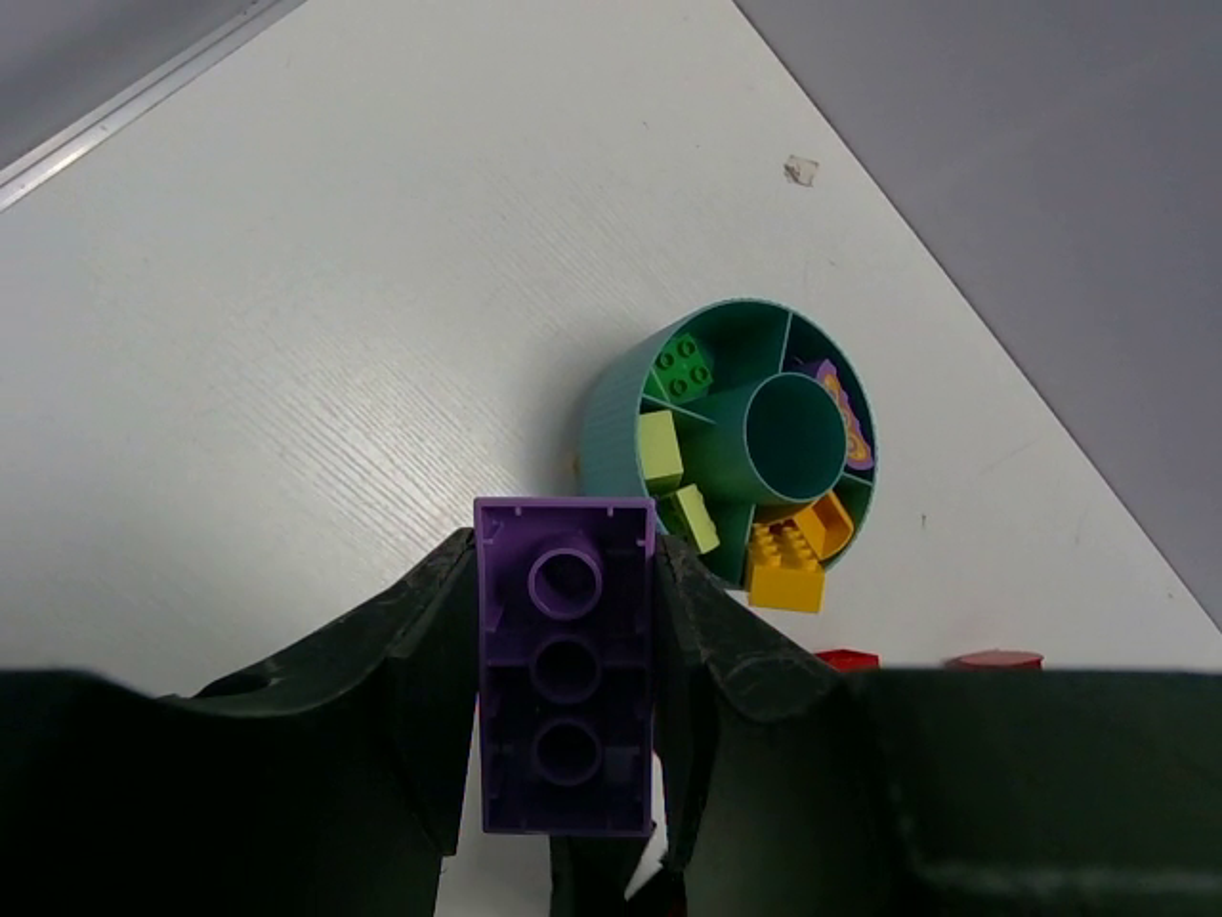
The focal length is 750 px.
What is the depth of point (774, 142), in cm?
52.3
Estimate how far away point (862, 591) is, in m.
0.52
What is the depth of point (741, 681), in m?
0.08
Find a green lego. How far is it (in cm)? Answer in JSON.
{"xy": [680, 377], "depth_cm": 41.0}
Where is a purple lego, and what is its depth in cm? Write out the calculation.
Position in the image: (566, 564)
Opposite edges: (565, 499), (565, 833)
Span in pixels = 833 - 499 = 334 px
Actual span ~ 6.1 cm
Depth = focal length * actual span / span in pixels = 750 * 6.1 / 334 = 13.7 cm
